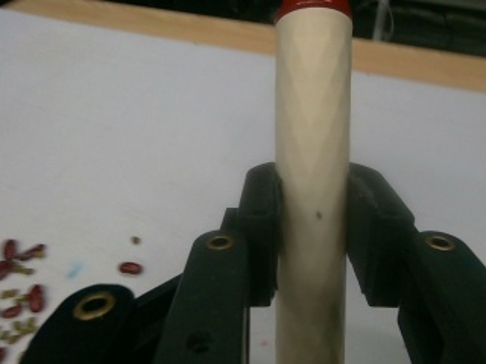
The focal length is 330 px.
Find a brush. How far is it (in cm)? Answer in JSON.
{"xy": [312, 152], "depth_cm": 9.0}
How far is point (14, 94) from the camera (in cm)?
33.6
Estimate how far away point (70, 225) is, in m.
0.231
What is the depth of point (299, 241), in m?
0.091
